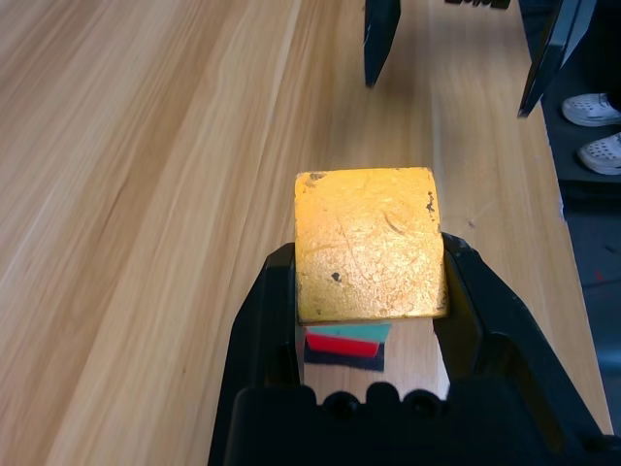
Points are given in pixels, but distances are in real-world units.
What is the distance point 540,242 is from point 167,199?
27.4cm

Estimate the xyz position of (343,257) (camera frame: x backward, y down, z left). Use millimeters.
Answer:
(-102, 6, -8)

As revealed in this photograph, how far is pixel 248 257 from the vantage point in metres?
0.269

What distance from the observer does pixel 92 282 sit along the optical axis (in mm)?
267

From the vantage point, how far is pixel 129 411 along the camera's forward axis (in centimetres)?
22.5

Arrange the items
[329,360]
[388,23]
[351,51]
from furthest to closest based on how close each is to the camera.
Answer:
1. [351,51]
2. [329,360]
3. [388,23]

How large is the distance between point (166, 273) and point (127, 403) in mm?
85

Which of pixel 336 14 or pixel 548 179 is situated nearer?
pixel 548 179

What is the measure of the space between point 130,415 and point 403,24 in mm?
405

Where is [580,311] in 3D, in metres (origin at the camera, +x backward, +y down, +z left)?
(-0.237, 0.048, -0.168)

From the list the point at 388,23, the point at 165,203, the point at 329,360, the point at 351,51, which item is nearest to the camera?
the point at 388,23

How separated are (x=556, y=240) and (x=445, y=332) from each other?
0.678 feet

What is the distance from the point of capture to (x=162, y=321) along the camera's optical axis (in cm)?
25.0

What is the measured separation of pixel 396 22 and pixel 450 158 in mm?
124

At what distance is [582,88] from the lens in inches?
48.64

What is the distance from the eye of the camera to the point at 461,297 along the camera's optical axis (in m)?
0.091

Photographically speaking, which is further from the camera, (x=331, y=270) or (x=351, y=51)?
(x=351, y=51)

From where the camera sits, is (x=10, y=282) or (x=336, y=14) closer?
(x=10, y=282)

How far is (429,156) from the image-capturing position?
11.89 inches

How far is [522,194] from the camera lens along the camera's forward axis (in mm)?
280

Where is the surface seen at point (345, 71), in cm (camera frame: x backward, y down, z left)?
(-35.5, -15.1, -3.2)

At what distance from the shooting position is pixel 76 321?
9.98 inches

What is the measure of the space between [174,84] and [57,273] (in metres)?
0.198
